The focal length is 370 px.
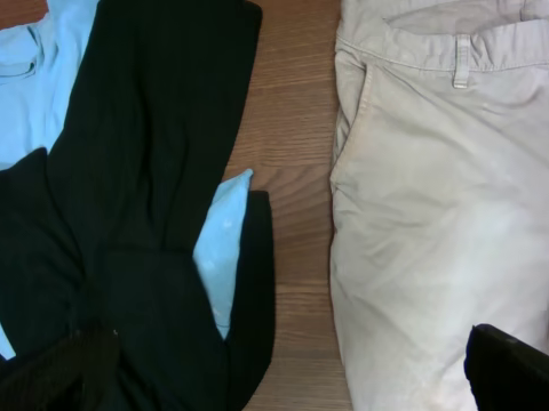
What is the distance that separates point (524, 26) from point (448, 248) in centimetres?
23.1

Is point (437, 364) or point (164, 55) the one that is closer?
point (437, 364)

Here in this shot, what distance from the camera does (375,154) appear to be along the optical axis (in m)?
0.380

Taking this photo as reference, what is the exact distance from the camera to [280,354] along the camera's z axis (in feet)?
1.291

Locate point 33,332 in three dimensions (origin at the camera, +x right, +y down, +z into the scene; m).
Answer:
(-0.265, 0.141, 0.418)

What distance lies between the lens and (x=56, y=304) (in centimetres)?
41.5

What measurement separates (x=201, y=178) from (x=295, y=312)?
17.5 cm

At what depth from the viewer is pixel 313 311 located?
38.7 cm

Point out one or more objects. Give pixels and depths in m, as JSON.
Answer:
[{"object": "shorts", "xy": [462, 230], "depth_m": 0.357}, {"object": "black trousers", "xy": [143, 206], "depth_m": 0.400}]

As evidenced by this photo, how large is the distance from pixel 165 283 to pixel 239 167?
0.146m

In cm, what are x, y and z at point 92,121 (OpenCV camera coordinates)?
(-20.6, -9.5, 42.8)

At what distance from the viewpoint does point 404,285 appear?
368 mm

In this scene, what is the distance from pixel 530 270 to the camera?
0.341 meters

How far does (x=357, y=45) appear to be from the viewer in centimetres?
38.9

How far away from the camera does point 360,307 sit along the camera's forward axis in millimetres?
376

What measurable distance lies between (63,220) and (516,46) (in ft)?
1.682

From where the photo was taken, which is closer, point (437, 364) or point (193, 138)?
point (437, 364)

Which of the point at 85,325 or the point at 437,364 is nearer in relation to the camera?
the point at 437,364
